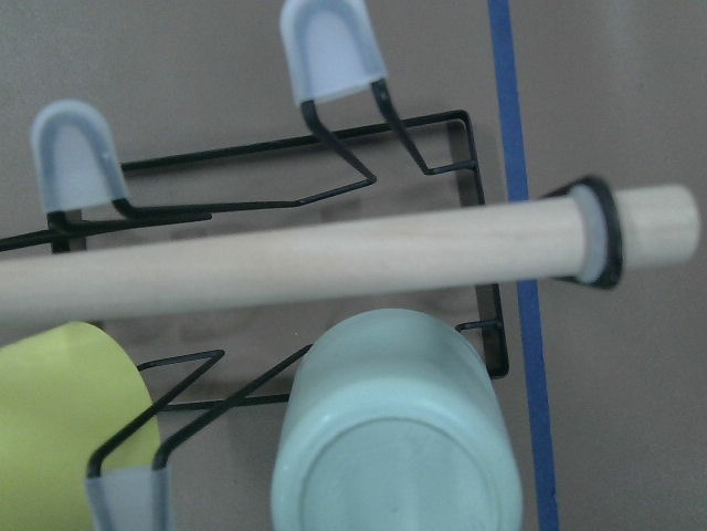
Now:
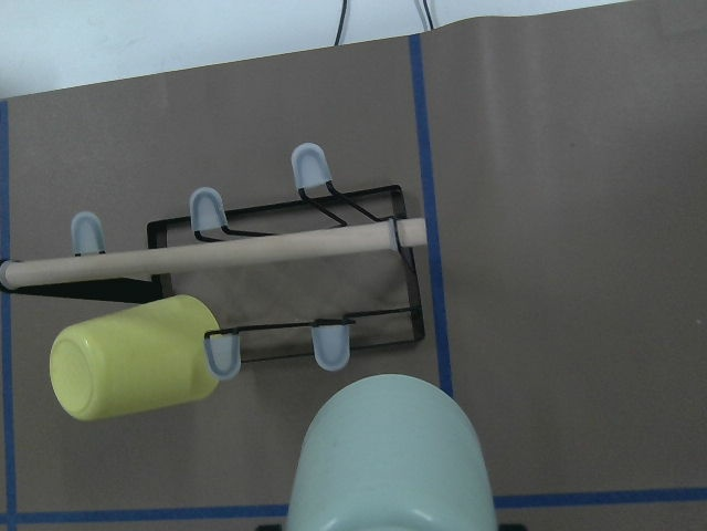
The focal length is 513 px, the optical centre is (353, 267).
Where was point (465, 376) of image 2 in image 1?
[571, 428]
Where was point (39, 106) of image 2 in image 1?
out of view
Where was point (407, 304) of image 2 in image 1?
[475, 316]
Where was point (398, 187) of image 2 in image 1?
[462, 115]
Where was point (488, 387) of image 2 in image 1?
[608, 446]
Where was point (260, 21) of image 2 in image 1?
out of view
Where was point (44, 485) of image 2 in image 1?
out of view
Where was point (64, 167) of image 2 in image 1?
out of view
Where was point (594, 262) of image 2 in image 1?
out of view
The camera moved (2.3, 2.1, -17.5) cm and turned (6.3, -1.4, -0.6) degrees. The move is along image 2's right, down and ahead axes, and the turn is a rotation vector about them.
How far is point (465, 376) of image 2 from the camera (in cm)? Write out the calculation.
Same point in image 1: (571, 428)
Lens distortion: small
Corrected for the turn = (571, 428) rotated by (-6.3, 1.4, 0.6) degrees = (594, 497)
Shift in x = 594 - 465 = 129 px
Pixels from centre = 594 - 353 = 241 px
Depth = (focal length * move right - pixels from centre * move ahead) / shift = (513 * 2.3 - 241 * (-17.5)) / 129 = (1179.9 - (-4217.5)) / 129 = 5397.4 / 129 = 41.8 cm
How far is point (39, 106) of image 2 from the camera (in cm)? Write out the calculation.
Same point in image 1: out of view, so can't triangulate
Estimated depth ~ 49.9 cm
